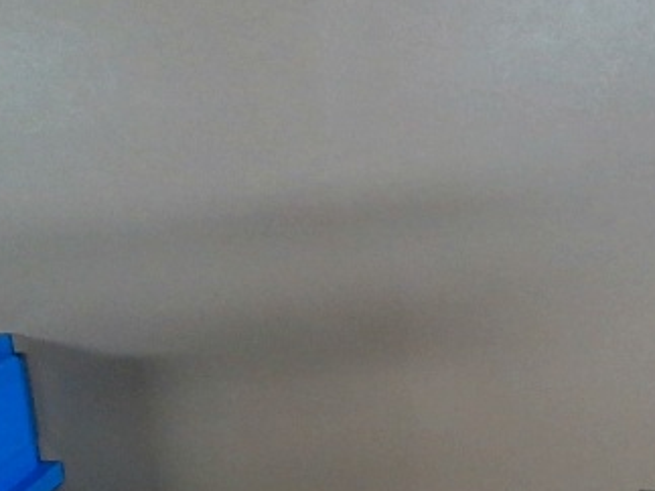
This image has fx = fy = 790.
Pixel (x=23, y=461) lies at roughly 70 cm from the camera.
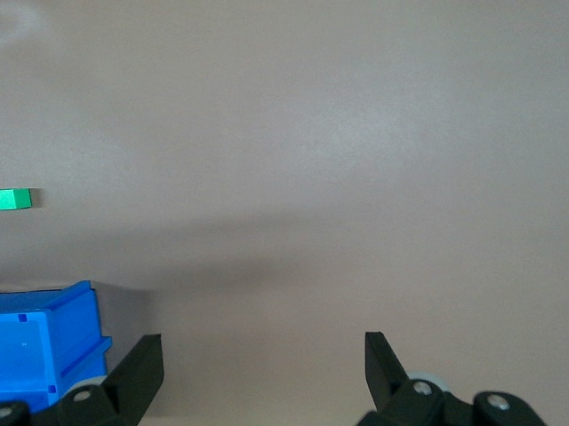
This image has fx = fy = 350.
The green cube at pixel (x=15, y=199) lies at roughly 60 cm from the camera.
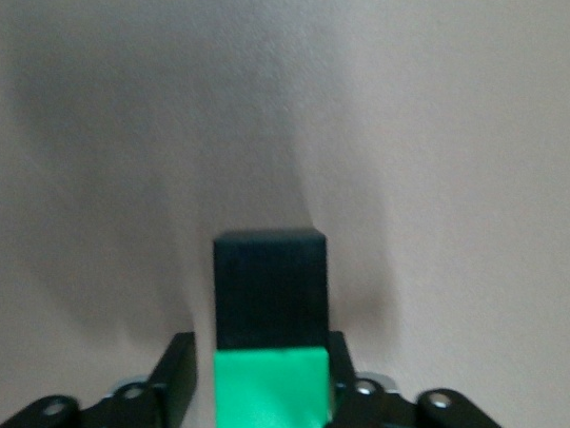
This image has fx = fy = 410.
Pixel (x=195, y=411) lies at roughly 16 cm from the camera.
